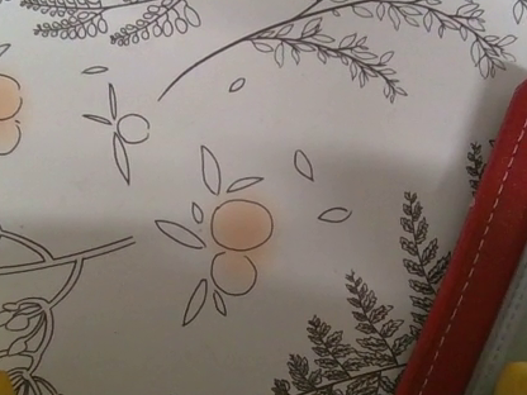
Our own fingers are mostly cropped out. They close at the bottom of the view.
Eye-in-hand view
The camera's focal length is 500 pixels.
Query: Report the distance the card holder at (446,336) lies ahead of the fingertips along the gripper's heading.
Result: Roughly 0.3 in.
